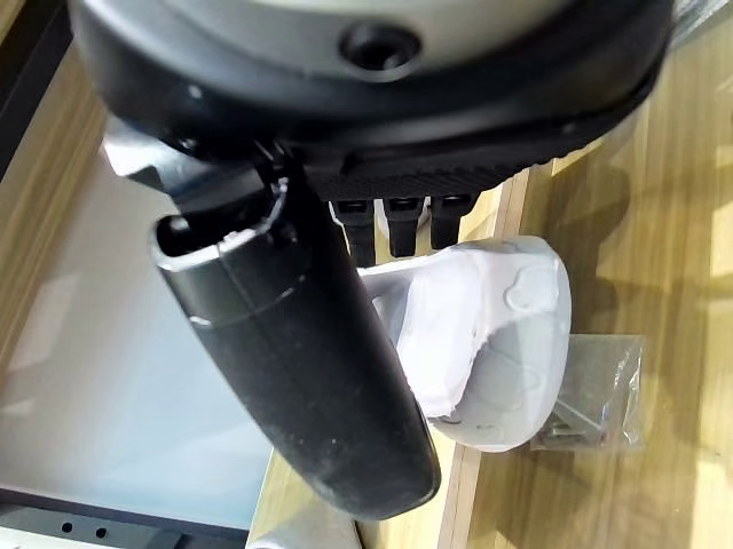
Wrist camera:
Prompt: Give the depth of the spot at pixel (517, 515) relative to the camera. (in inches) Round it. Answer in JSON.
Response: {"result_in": 14}

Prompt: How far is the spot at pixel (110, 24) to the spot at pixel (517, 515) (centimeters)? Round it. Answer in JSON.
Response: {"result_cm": 44}

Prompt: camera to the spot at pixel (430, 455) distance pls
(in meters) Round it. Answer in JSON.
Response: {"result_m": 0.08}

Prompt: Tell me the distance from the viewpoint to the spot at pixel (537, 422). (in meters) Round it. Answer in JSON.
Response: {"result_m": 0.13}

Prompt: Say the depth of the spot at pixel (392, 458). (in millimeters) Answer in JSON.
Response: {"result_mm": 74}

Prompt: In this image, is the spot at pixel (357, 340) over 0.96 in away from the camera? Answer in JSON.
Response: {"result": true}

